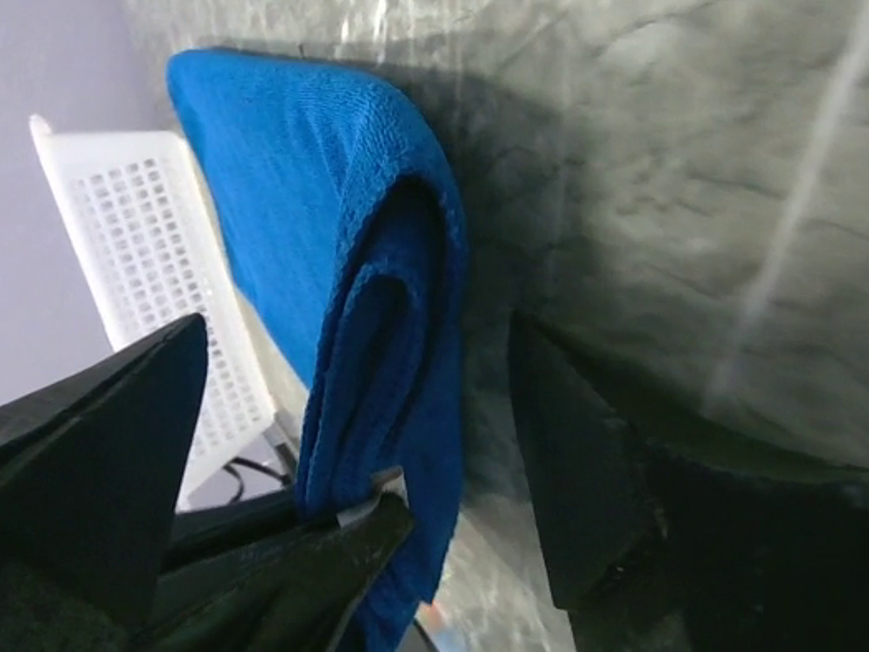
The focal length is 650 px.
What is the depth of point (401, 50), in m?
0.157
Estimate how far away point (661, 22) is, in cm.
8.8
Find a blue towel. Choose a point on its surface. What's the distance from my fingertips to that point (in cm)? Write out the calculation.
Where the fingertips would meet: pixel (355, 332), depth ≈ 14.9 cm
Blue towel: pixel (326, 171), depth ≈ 20.0 cm
Ahead = object depth - fingertip depth = 20.0 - 14.9 = 5.1 cm
Right of the fingertips ≈ -1.1 cm
Down from the fingertips ≈ -4.3 cm
Straight-line distance = √(ahead² + right² + down²) = √(5.1² + (-1.1)² + (-4.3)²) = 6.8 cm
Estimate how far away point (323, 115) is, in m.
0.179
